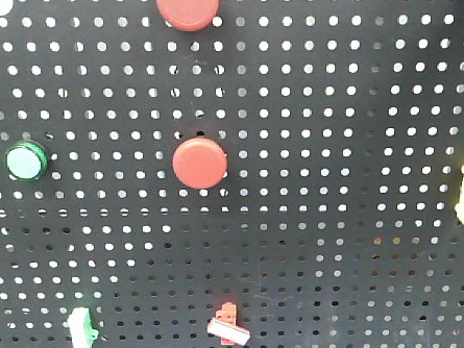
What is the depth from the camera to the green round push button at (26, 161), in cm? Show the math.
True size: about 3.1 cm
Edge pixels: (5, 161), (48, 161)
Size in the image = 48 - 5 = 43 px
Focal length: about 510 px
Distance from the camera = focal length * true size / size in the image = 510 * 3.1 / 43 = 36.8 cm
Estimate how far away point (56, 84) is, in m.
0.365
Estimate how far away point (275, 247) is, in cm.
42.8
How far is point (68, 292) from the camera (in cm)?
44.0
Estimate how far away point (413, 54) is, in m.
0.364
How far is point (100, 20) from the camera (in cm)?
34.5
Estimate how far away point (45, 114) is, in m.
0.372
